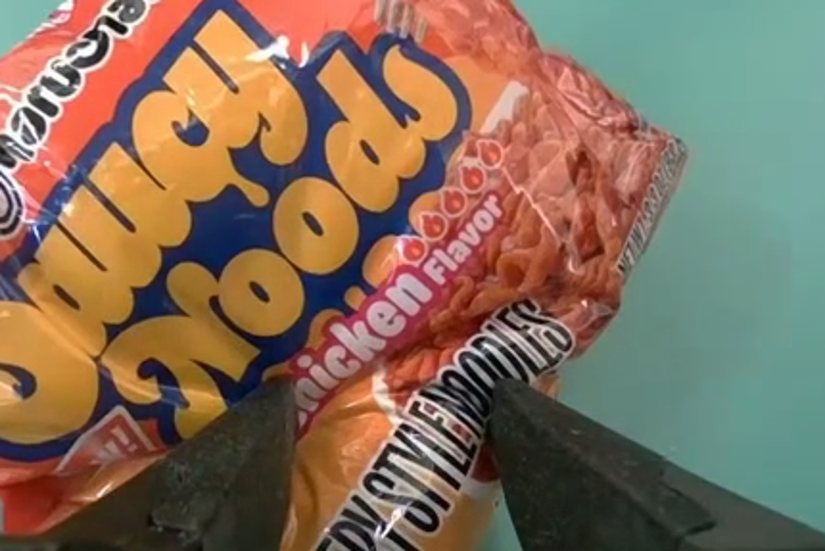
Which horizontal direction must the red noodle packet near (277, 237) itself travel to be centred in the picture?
right
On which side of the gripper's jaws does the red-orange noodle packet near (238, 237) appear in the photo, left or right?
left
